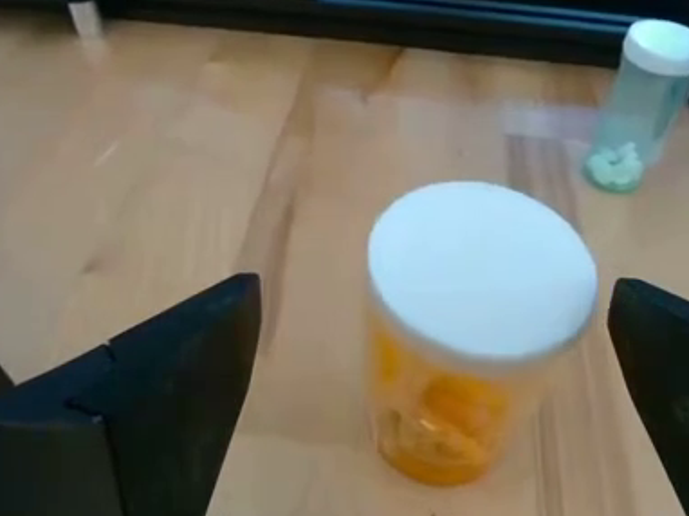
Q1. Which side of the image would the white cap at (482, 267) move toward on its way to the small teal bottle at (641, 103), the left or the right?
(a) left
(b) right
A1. b

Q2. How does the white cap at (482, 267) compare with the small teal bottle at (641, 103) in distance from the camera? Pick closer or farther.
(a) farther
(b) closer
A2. b

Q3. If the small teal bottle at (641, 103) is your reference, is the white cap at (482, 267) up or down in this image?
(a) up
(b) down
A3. b

